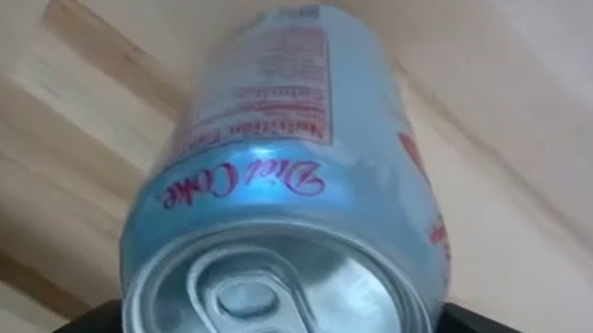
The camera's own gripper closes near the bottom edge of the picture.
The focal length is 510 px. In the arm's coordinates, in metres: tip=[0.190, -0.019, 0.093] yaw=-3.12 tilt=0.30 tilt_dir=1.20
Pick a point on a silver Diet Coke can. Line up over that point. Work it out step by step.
Silver Diet Coke can: pixel (276, 286)
Where the gripper would land: (281, 322)
Gap right in the image ≈ -0.001 m
Gap up in the image ≈ 0.018 m
Image right, in the arm's axes = (cos(yaw), sin(yaw)) = (cos(-3.12), sin(-3.12)) = (-1.000, -0.022)
Image up, in the arm's axes = (-sin(yaw), cos(yaw)) = (0.022, -1.000)
Move = gap right · image right + gap up · image up = -0.001 · (-1.000, -0.022) + 0.018 · (0.022, -1.000) = (0.001, -0.018) m
Goal = tip + move = (0.190, -0.019) + (0.001, -0.018) = (0.191, -0.037) m
Distance to move = √(0.001² + (-0.018)²) = 0.018 m
Already lined up (within 0.02 m)? 0.018 < 0.02, so yes
